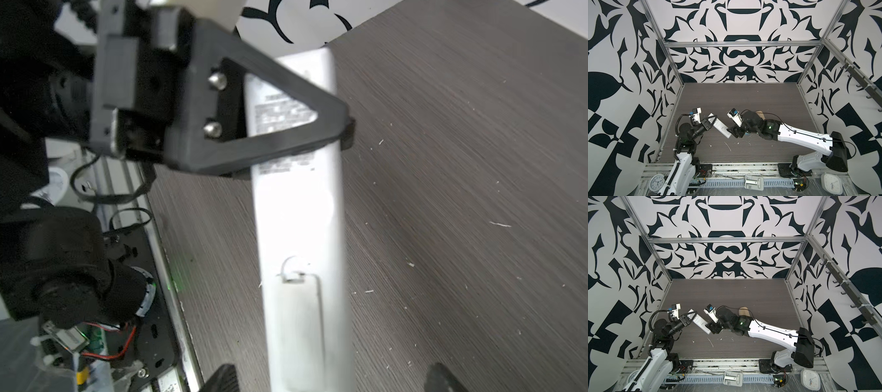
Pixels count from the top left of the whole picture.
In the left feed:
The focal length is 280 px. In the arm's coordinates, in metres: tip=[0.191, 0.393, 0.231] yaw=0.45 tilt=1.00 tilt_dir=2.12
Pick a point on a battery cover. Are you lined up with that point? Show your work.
Battery cover: at (299, 336)
Going straight down, the gripper lands at: (348, 381)
Offset right in the image ≈ -0.024 m
Offset up in the image ≈ 0.019 m
Image right, in the arm's axes = (cos(yaw), sin(yaw)) = (cos(0.45), sin(0.45)) = (0.900, 0.435)
Image up, in the arm's axes = (-sin(yaw), cos(yaw)) = (-0.435, 0.900)
Move = offset right * image right + offset up * image up = -0.024 * (0.900, 0.435) + 0.019 * (-0.435, 0.900) = (-0.030, 0.007) m
Target = tip + move = (0.191, 0.393) + (-0.030, 0.007) = (0.161, 0.400) m
Length of the move = sqrt((-0.030)^2 + 0.007^2) = 0.031 m
Lined up (within 0.02 m)? 0.031 >= 0.02, so no
